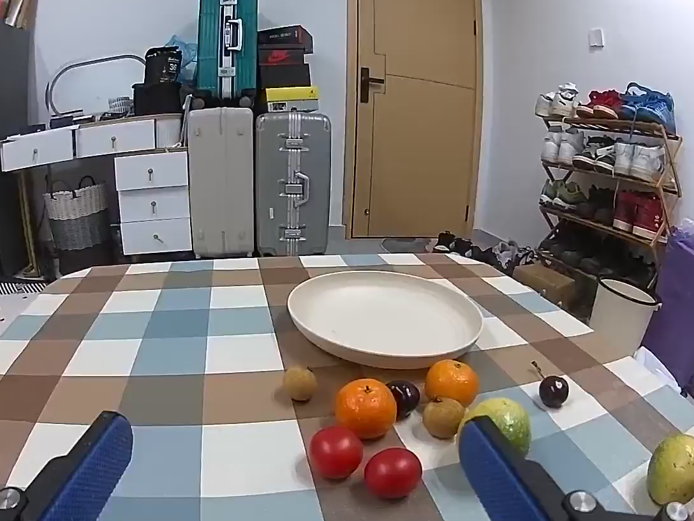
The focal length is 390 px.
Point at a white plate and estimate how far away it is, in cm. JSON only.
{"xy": [370, 318], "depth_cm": 44.5}
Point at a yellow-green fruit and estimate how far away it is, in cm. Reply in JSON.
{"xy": [509, 415], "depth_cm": 21.0}
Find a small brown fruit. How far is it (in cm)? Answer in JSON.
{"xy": [441, 415], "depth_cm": 25.3}
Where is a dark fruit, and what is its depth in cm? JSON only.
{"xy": [406, 392], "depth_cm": 27.9}
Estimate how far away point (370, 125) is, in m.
2.336
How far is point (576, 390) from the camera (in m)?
0.300
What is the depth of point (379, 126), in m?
2.346
